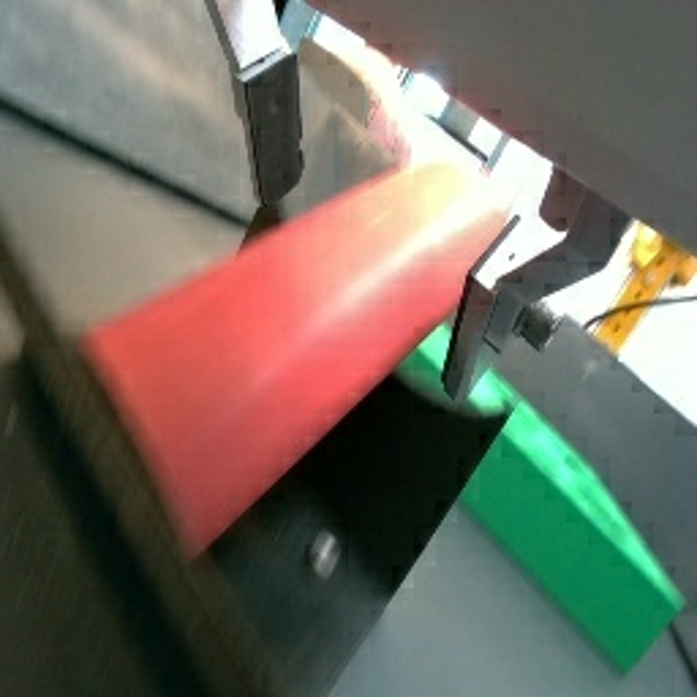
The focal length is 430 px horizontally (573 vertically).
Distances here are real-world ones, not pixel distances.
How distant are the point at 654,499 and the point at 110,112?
1.962 feet

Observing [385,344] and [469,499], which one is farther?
[469,499]

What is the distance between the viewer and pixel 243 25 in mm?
134

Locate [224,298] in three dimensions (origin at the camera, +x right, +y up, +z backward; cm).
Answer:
(-3.0, 1.0, -10.9)

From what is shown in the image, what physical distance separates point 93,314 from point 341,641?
0.136 metres

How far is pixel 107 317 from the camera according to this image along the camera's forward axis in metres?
0.178

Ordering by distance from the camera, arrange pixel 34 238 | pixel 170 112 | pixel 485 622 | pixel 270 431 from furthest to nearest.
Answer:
pixel 170 112, pixel 485 622, pixel 34 238, pixel 270 431

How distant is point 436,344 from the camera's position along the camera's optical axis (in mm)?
336

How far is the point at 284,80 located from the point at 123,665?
134 millimetres

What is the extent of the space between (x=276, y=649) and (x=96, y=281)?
0.486 feet

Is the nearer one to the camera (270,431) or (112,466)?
(112,466)

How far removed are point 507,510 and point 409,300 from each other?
0.636ft

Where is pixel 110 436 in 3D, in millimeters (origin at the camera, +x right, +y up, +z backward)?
(-43, -12, -79)

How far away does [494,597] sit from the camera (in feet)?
0.749

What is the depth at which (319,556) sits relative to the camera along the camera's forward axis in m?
0.137

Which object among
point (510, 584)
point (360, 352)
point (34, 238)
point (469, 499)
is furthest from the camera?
point (469, 499)

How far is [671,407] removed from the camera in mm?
479

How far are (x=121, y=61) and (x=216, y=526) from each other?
12.50 inches

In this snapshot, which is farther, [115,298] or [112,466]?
[115,298]

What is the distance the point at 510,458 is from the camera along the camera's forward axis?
0.918 ft

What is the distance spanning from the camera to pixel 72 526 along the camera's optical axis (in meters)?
0.102

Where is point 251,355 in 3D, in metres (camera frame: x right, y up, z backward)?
(-0.021, -0.001, -0.103)

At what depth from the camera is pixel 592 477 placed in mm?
411
